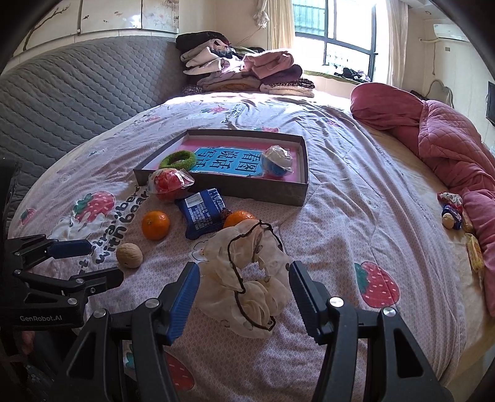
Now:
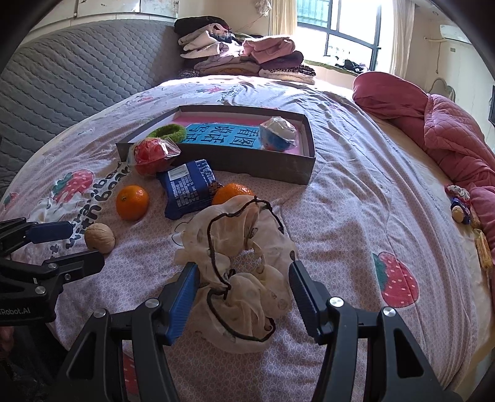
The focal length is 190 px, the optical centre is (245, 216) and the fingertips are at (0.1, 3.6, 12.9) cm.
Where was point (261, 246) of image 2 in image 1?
[265, 260]
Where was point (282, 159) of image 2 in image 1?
[280, 186]
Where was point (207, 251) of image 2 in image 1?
[229, 264]
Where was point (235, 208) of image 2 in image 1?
[245, 230]
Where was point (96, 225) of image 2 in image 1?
[127, 245]
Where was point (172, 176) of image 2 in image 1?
[189, 203]
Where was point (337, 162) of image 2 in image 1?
[330, 183]
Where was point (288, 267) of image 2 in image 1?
[288, 273]
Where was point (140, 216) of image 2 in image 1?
[163, 237]
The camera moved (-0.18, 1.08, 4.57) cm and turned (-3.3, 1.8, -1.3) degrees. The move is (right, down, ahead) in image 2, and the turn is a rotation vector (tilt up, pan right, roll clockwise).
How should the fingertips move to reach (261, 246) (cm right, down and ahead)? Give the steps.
Match in image 1: (265, 260)
Lens distortion: small
Without the rotation = (265, 260) rotated by (3.3, -1.8, 1.3) degrees = (258, 249)
Parallax in x = 258 - 261 = -3 px, too small to triangulate
Depth ≈ 12.5 cm
Right of the camera = (x - centre x) × depth / focal length = (261 - 245) × 12.5 / 190 = 1.1 cm
Down from the camera = (y - centre y) × depth / focal length = (246 - 216) × 12.5 / 190 = 2.0 cm
From the fingertips = (right, down, depth) - fingertips = (1.1, 2.0, 12.5) - (0.1, 3.6, 12.9) = (1.0, -1.6, -0.4) cm
Between the fingers? maybe
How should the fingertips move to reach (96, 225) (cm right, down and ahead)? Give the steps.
Match in image 1: (127, 245)
Lens distortion: too large to triangulate
Depth ≈ 14.0 cm
Right of the camera ≈ -14.2 cm
Down from the camera ≈ 0.9 cm
From the fingertips = (right, down, depth) - fingertips = (-14.2, 0.9, 14.0) - (0.1, 3.6, 12.9) = (-14.3, -2.7, 1.1) cm
Between the fingers? no
